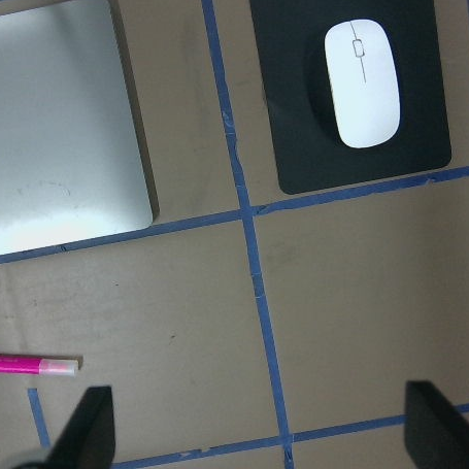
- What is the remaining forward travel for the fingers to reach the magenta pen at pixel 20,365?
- 12 in along the approach axis.
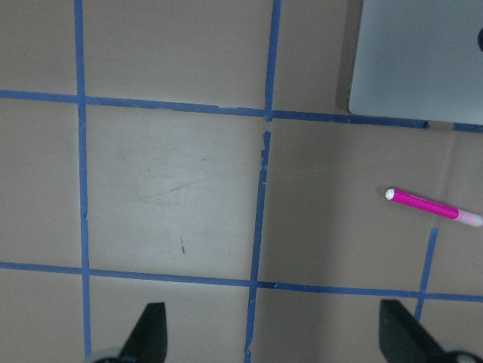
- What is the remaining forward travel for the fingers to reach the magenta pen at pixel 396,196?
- 12 in along the approach axis.
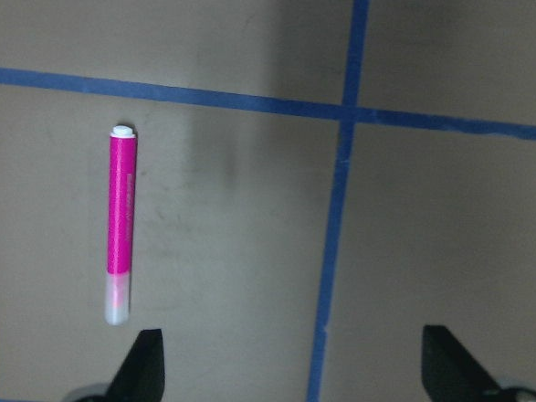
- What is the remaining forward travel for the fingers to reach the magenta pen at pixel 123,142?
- 4 in along the approach axis.
